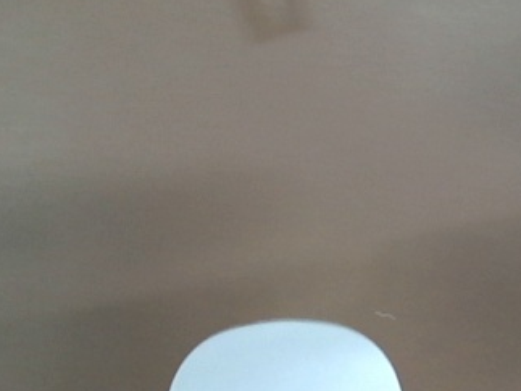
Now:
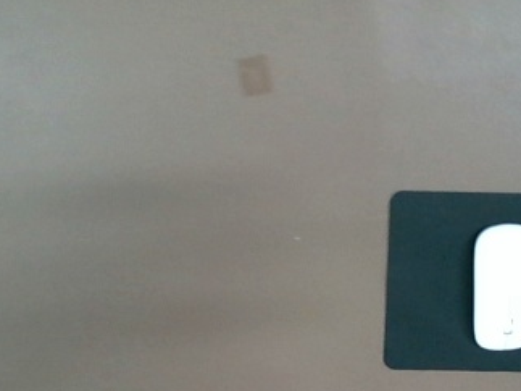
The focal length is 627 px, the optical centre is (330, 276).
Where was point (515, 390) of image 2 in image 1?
out of view
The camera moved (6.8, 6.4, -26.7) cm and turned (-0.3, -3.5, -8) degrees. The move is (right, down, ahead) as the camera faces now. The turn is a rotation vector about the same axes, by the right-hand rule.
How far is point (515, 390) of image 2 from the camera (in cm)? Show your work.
Same point in image 1: out of view, so can't triangulate
Depth ≈ 57.7 cm
